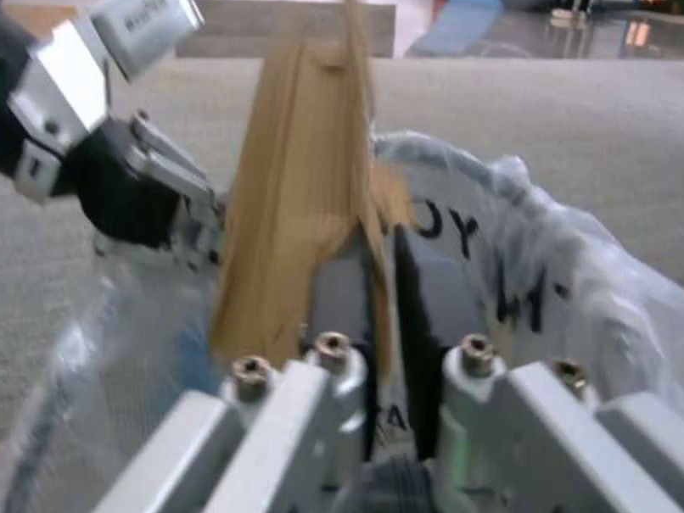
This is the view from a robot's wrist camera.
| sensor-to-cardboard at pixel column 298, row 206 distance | 0.14 meters |
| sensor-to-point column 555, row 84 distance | 2.48 meters |
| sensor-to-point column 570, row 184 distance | 1.38 meters |
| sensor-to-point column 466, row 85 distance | 2.29 meters |
